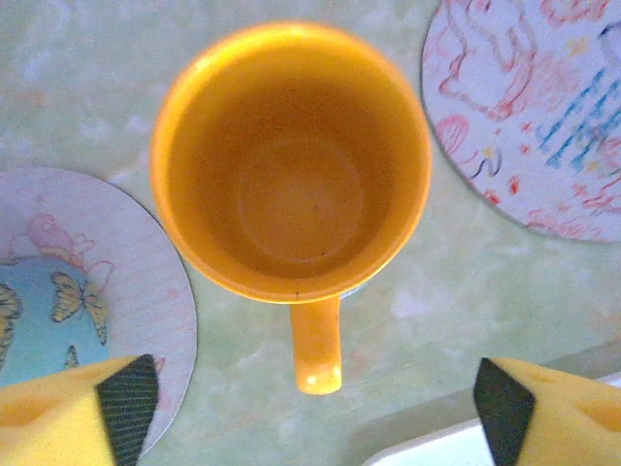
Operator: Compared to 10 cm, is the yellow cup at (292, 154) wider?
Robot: no
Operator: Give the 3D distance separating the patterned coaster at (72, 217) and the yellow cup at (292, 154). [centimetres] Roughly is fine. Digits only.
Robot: 13
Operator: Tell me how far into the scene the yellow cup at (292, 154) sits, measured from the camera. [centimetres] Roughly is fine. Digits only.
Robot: 20
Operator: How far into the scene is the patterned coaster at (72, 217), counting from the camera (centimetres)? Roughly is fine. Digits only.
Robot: 21
